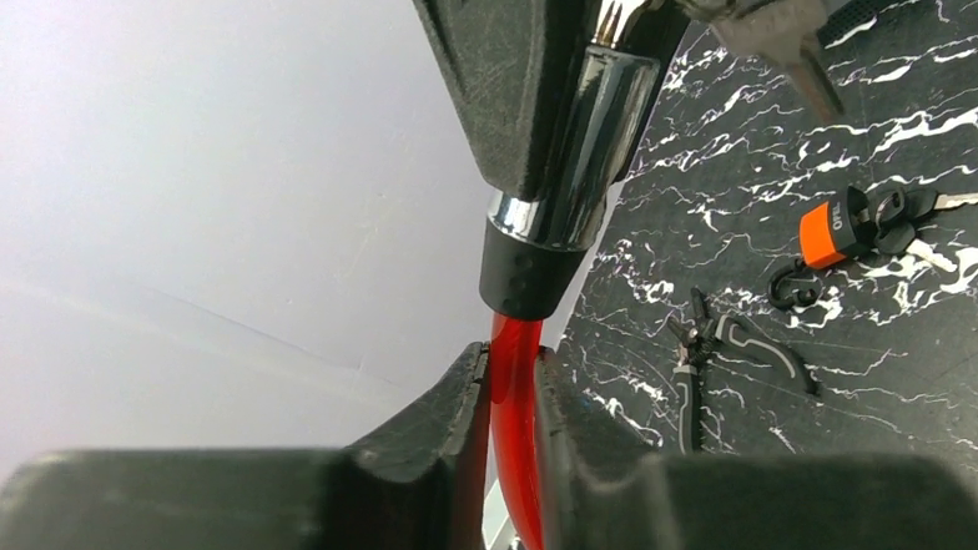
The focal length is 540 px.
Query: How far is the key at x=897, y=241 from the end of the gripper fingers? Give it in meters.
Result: ~0.301 meters.
